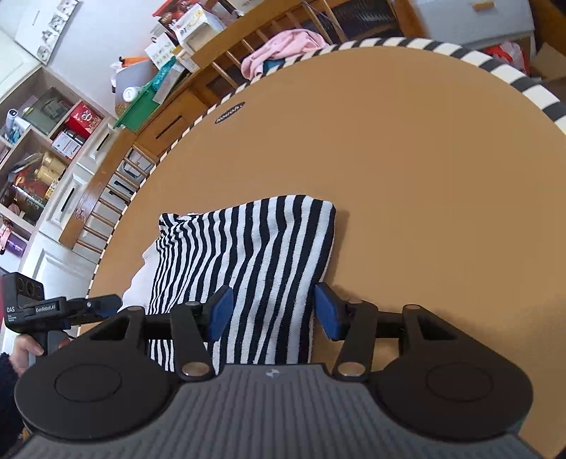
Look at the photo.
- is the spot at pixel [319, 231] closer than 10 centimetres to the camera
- no
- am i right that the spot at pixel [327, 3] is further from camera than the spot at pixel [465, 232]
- yes
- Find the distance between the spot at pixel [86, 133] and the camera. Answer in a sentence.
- Seen from the camera, the spot at pixel [86, 133] lies at a depth of 117.0 centimetres.
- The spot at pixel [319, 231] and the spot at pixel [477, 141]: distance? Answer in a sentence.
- The straight-line distance between the spot at pixel [319, 231] and the spot at pixel [477, 141] is 11.9 centimetres.
